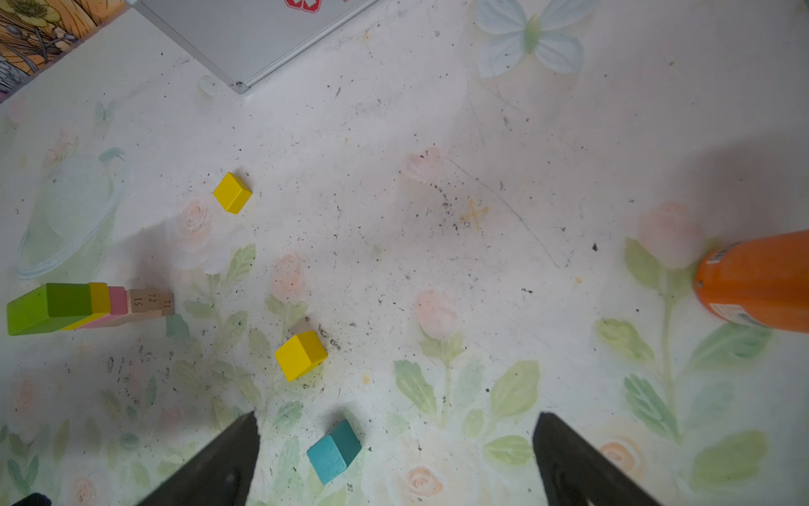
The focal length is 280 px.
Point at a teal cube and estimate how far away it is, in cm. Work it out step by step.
Pixel: (335, 451)
Opposite edges: (322, 438), (348, 466)
Size in the image = √((348 − 322)² + (466 − 438)²) = 38 px
Actual size ≈ 3.1 cm
Depth = focal length × actual size ÷ size in the image = 280 × 3.1 ÷ 38 = 22.8 cm
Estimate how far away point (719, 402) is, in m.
0.196
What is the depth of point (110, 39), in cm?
41.2
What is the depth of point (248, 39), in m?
0.282
